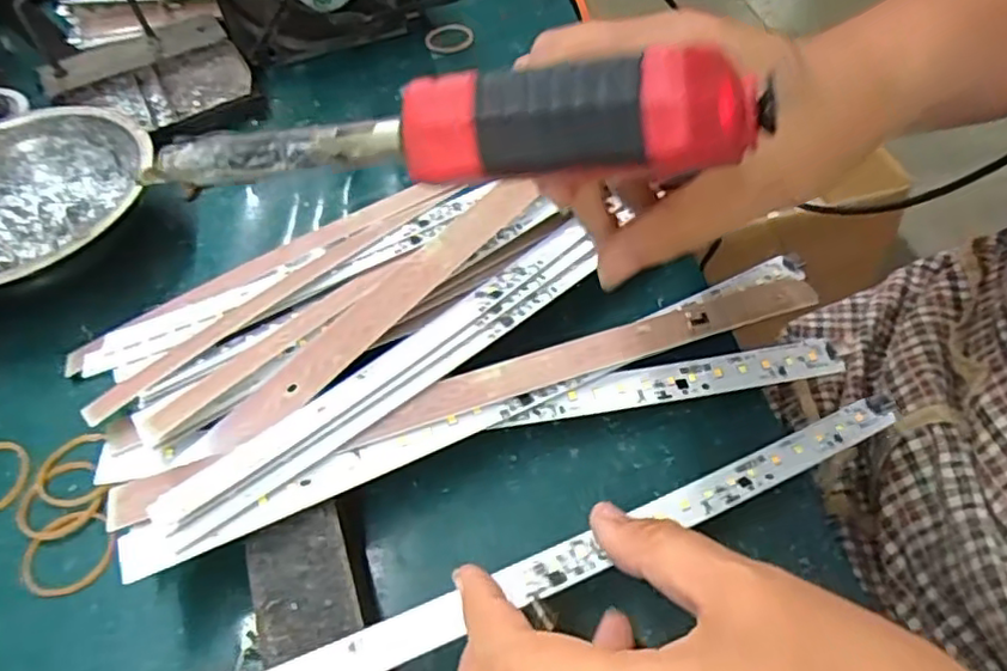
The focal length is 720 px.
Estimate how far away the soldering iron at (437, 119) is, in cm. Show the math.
Opposite edges: (180, 143), (770, 131)
Actual span across the view ≈ 16.4 cm
Apparent span = √((770 - 180)² + (143 - 131)²) = 590 px
Depth = focal length · actual span / apparent span = 720 · 16.4 / 590 = 20.0 cm
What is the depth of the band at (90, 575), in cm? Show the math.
Opposite edges: (22, 555), (114, 555)
Actual span across the view ≈ 3.3 cm
Apparent span = 114 - 22 = 92 px
Depth = focal length · actual span / apparent span = 720 · 3.3 / 92 = 25.8 cm
